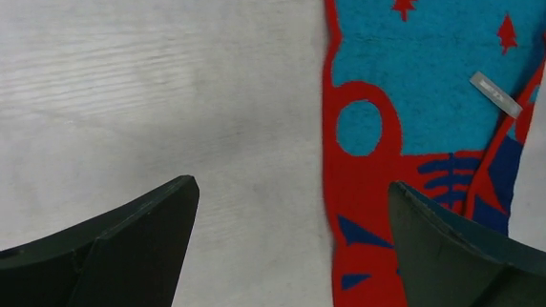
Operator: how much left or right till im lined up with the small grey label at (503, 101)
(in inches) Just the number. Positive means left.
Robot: -7.5
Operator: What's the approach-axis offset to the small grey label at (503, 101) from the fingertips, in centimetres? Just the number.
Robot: 17.5
